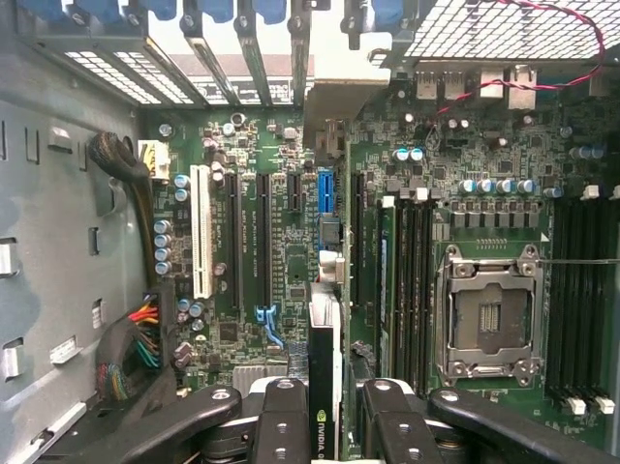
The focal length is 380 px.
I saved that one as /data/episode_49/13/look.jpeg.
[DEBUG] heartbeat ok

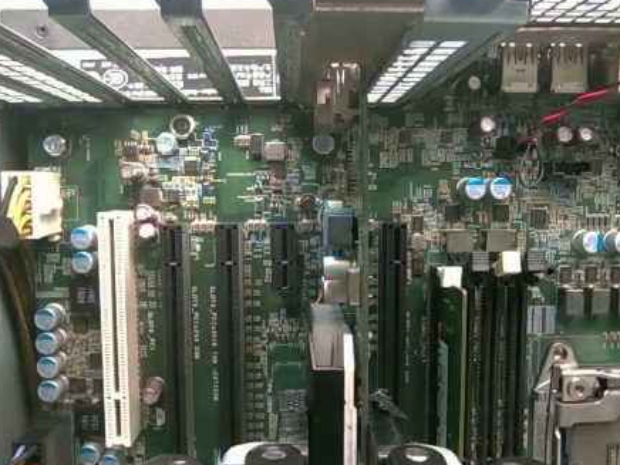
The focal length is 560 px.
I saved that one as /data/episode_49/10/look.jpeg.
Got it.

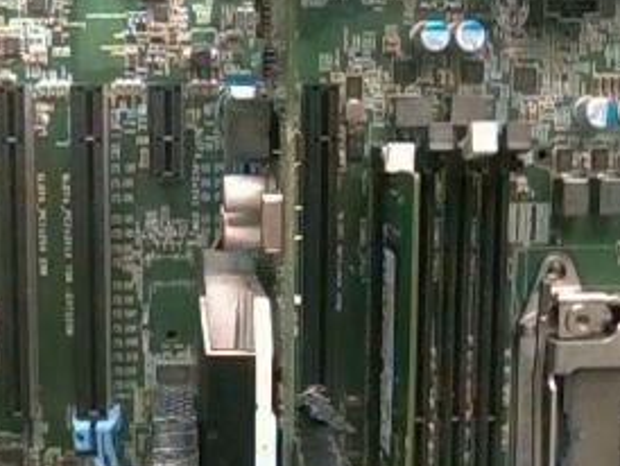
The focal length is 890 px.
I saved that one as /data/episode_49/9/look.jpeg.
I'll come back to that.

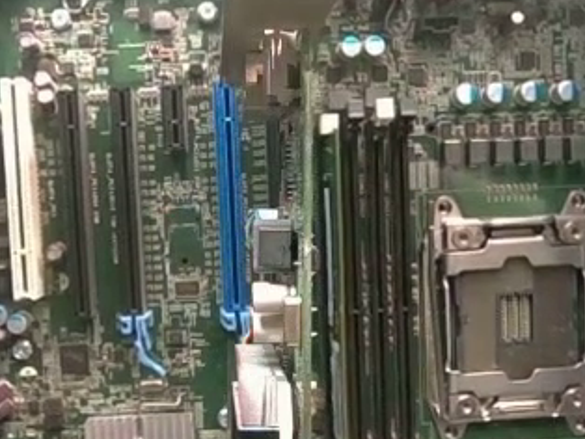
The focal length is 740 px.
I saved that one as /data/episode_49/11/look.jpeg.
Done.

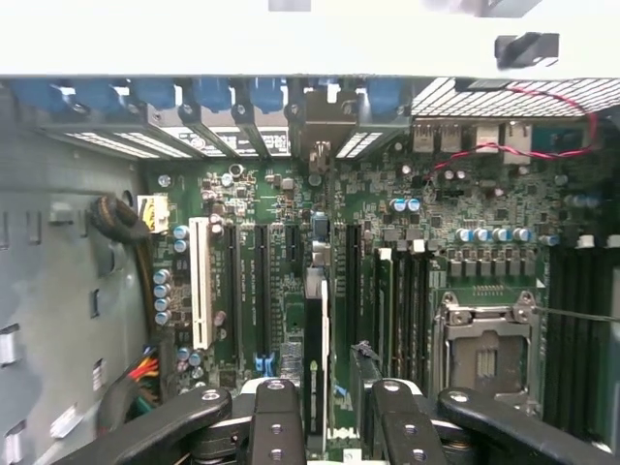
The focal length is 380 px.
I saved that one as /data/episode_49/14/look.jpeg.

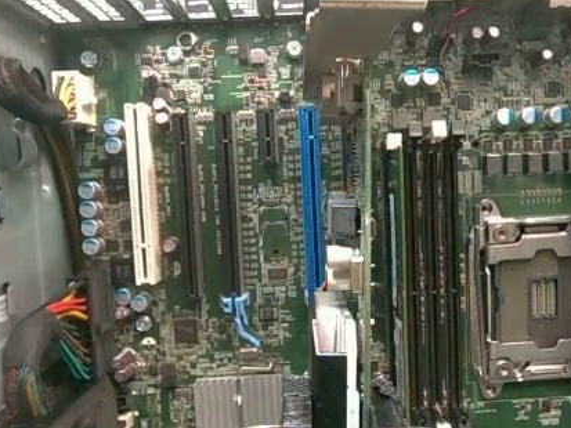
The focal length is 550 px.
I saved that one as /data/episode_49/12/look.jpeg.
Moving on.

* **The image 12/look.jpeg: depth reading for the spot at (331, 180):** 27.0 centimetres.
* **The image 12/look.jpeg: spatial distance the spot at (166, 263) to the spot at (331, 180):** 9.1 centimetres.
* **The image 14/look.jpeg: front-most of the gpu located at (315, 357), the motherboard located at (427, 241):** The gpu.
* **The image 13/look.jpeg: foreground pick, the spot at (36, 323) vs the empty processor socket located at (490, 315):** The spot at (36, 323).
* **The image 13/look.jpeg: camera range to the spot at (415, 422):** 8.9 centimetres.
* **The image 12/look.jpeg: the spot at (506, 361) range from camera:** 27.0 centimetres.
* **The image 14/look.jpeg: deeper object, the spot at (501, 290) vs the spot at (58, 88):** The spot at (501, 290).
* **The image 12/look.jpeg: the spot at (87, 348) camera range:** 25.3 centimetres.
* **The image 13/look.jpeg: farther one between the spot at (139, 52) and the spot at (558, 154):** The spot at (558, 154).
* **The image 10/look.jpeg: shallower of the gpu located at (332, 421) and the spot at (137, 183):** The gpu located at (332, 421).
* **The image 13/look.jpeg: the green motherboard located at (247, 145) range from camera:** 25.4 centimetres.
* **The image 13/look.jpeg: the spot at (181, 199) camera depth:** 24.8 centimetres.
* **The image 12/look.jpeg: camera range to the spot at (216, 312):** 27.5 centimetres.
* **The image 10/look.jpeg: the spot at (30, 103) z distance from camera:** 19.3 centimetres.
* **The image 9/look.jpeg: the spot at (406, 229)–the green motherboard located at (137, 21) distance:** 8.9 centimetres.
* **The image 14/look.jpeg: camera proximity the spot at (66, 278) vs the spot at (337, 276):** The spot at (66, 278).
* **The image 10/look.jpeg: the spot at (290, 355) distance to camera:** 21.6 centimetres.
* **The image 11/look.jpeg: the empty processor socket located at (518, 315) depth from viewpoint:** 30.9 centimetres.
